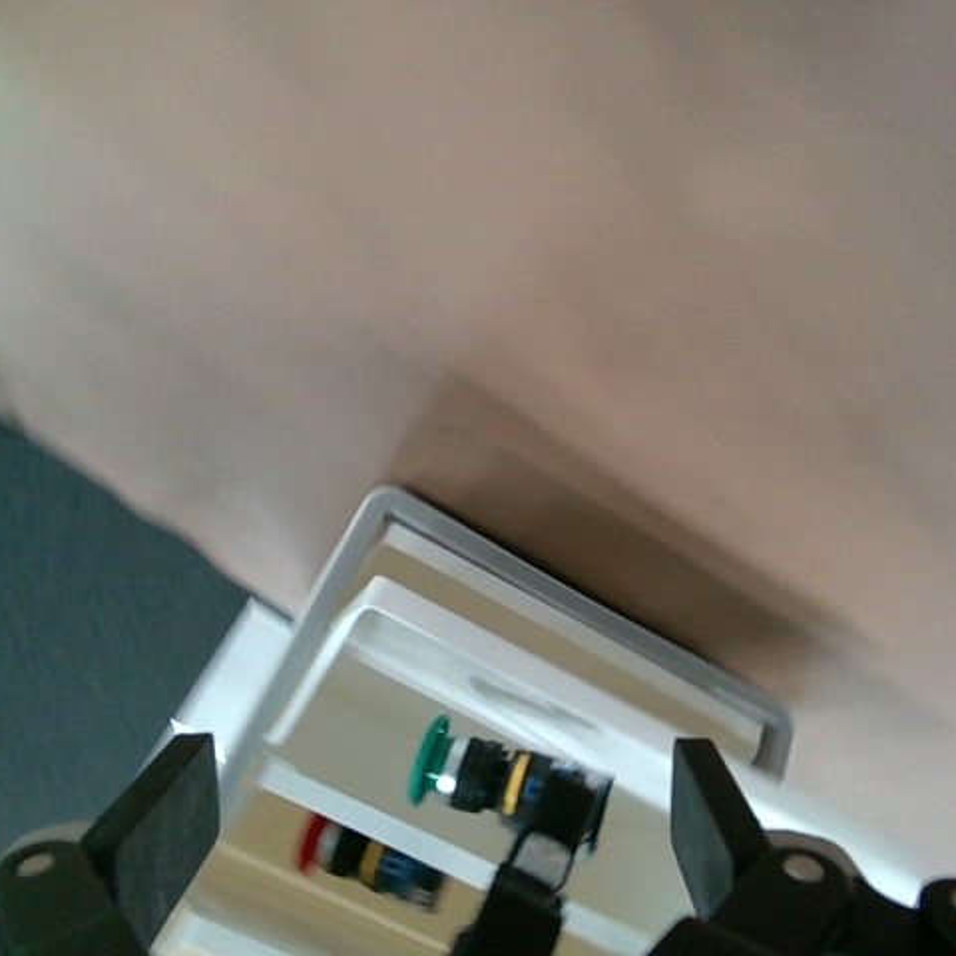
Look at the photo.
Query: At which pixel can you see a button, and how far away, in cm? If something is missing from the image, reply 'absent'.
Result: (506,773), 28.5 cm
